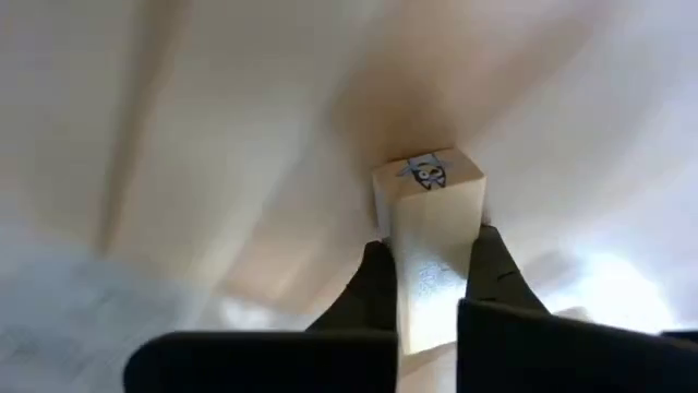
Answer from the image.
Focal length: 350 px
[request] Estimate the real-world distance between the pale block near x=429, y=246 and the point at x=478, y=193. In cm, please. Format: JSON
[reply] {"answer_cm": 1.9}
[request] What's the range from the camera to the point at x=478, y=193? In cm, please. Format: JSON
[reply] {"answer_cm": 8.7}
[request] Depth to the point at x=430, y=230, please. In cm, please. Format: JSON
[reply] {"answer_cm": 9.1}
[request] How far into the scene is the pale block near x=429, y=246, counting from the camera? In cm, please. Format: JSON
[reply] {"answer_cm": 9.4}
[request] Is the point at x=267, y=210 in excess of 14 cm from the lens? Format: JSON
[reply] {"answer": false}
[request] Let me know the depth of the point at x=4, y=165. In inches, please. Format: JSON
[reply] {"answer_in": 3.8}
